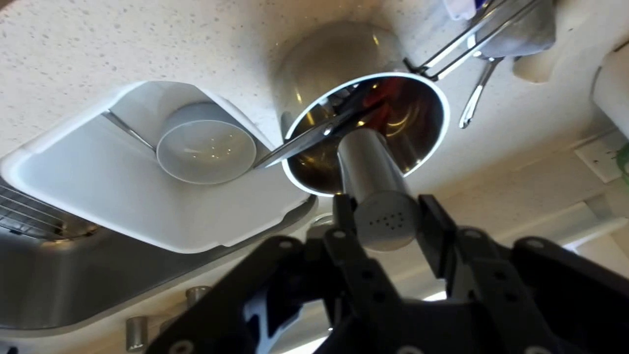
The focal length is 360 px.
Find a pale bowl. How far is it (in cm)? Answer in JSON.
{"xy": [207, 157], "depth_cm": 71.8}
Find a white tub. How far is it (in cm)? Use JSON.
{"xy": [113, 189], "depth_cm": 61.2}
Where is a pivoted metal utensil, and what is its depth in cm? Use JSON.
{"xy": [307, 141], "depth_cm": 34.4}
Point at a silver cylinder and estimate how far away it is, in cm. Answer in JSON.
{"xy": [370, 160], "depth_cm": 17.9}
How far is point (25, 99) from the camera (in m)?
0.347
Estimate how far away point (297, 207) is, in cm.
66.8
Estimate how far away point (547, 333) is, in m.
0.075
